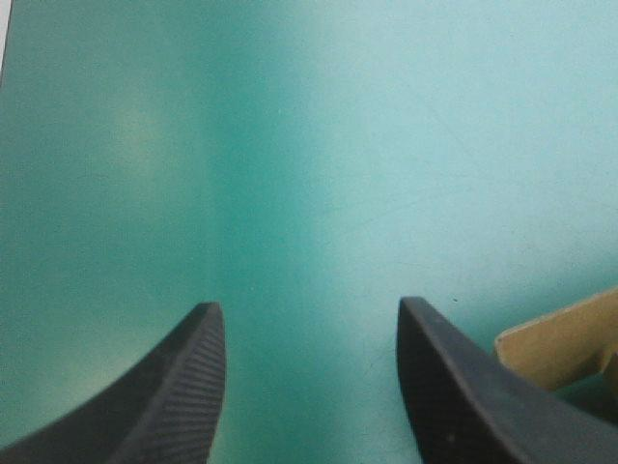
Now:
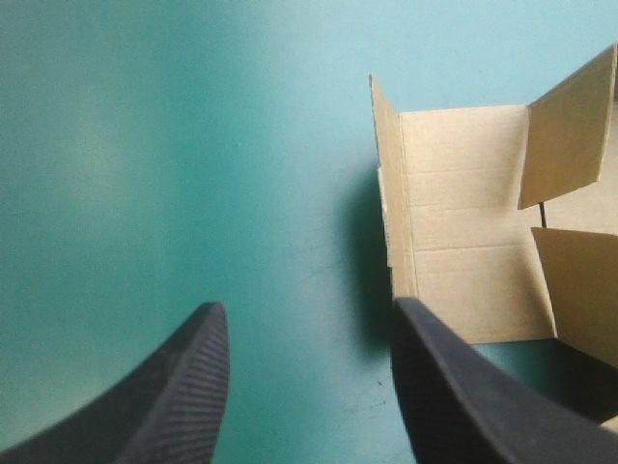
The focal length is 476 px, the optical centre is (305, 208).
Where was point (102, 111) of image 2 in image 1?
[158, 81]
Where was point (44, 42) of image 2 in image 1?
[104, 17]
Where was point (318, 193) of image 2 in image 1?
[357, 154]
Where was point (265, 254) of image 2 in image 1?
[307, 210]
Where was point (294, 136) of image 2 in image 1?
[334, 100]
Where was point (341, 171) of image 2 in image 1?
[379, 132]
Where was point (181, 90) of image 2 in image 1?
[228, 59]
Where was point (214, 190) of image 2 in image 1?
[261, 152]
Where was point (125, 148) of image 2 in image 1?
[179, 114]
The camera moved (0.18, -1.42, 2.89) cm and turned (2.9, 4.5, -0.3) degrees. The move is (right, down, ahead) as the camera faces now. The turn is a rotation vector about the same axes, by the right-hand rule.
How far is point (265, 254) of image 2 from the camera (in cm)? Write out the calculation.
Same point in image 1: (307, 210)
Lens distortion: small
Corrected for the turn = (307, 210) rotated by (-2.9, -4.5, 0.3) degrees = (269, 234)
Disparity in y = 234 - 254 = -20 px
Pixels from centre = 234 - 208 = 26 px
Depth = (focal length * move down - pixels from centre * move ahead) / disparity = (476 * (-1.42) - 26 * 2.89) / (-20) = (-675.92 - 75.14) / (-20) = -751.06 / (-20) = 37.6 cm
